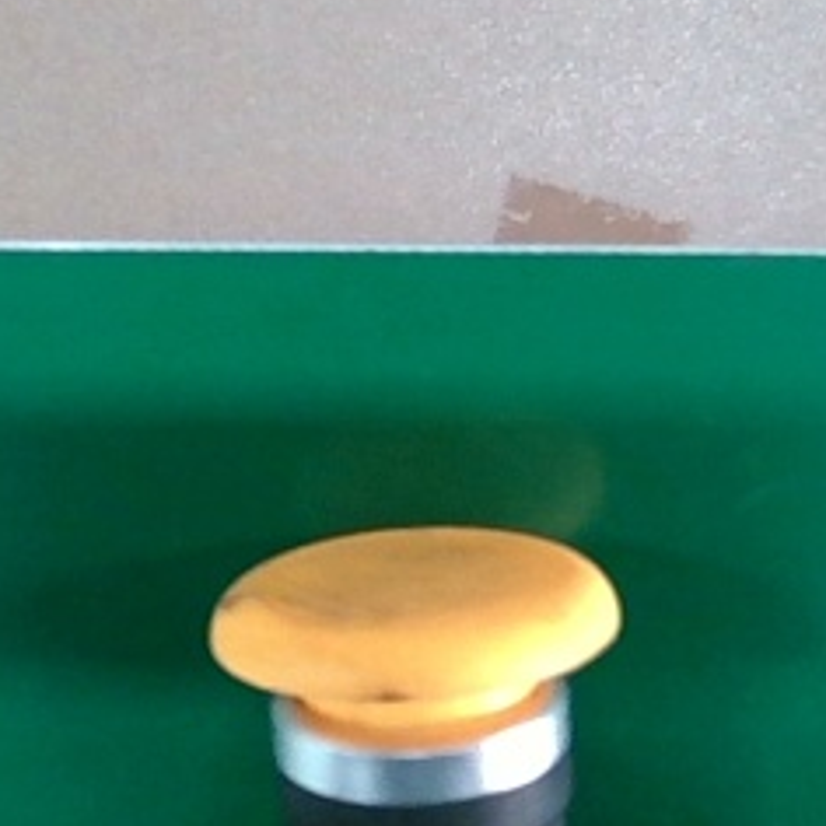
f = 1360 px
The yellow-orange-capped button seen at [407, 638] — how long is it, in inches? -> approx. 1.5 inches
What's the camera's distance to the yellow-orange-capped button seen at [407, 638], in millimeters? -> approx. 123 millimeters
